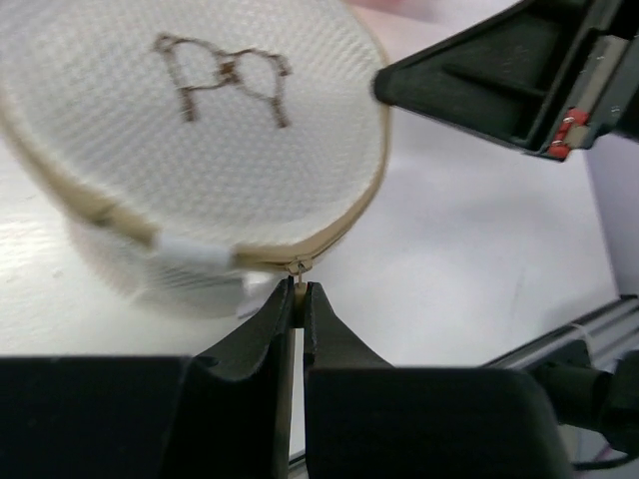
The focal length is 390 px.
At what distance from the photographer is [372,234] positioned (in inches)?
14.46

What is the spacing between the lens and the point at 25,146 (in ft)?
0.369

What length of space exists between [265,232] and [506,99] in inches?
5.26

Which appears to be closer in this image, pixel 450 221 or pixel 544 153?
pixel 544 153

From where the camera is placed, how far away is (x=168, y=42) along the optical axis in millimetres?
144

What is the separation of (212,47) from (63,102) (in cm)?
6.0

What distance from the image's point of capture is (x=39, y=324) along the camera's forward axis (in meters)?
0.232

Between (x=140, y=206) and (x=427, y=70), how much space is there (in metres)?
0.147

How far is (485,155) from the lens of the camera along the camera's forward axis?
1.545 ft

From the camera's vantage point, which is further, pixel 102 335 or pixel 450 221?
pixel 450 221

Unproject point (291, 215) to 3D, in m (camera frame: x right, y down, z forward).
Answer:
(-0.010, -0.010, 0.147)

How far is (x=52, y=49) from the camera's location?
12.3 centimetres

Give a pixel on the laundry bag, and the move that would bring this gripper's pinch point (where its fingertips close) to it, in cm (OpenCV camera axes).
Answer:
(91, 131), offset (-6.5, -5.3, -2.7)

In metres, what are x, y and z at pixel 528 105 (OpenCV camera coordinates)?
(0.098, -0.063, 0.180)

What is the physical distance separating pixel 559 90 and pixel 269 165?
13.0 centimetres

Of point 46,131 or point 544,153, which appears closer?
point 46,131

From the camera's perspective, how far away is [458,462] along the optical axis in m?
0.029

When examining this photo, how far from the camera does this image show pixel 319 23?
18.6 centimetres
